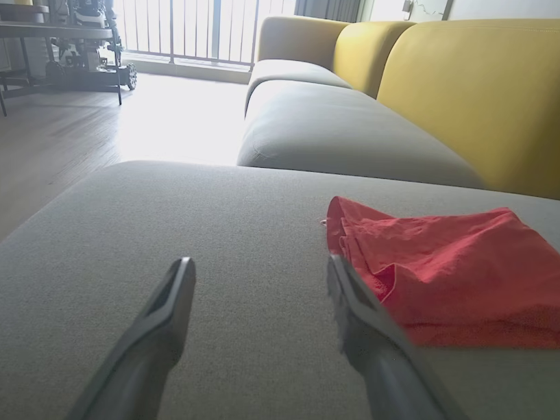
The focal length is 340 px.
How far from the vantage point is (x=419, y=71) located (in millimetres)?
1290

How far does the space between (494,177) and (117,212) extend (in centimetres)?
82.8

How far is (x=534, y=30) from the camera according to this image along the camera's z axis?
2.620ft

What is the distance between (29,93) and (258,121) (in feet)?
7.630

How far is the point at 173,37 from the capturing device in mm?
3714

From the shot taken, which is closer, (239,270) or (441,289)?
(441,289)

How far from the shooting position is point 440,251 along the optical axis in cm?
28.8

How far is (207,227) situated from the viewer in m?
0.354

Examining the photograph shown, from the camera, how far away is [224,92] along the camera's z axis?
317.4 cm

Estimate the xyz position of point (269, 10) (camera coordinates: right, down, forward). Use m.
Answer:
(-0.121, -2.120, 3.704)

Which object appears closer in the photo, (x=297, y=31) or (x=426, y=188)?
(x=426, y=188)

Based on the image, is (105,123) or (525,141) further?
(105,123)

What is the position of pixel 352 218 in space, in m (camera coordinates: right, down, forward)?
(0.069, 0.009, 0.323)

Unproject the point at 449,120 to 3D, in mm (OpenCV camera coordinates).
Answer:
(504, -266, 1045)

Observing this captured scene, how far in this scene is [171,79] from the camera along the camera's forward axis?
3.491 meters

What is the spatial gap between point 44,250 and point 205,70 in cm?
377.0

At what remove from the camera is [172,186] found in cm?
44.6

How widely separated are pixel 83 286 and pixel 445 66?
1219mm

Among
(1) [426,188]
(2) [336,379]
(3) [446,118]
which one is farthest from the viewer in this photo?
(3) [446,118]

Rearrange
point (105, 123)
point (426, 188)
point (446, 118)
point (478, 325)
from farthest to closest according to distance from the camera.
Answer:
point (105, 123), point (446, 118), point (426, 188), point (478, 325)

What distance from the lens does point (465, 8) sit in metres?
1.635

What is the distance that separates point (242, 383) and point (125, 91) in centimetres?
299.7

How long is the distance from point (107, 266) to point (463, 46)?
3.812 ft
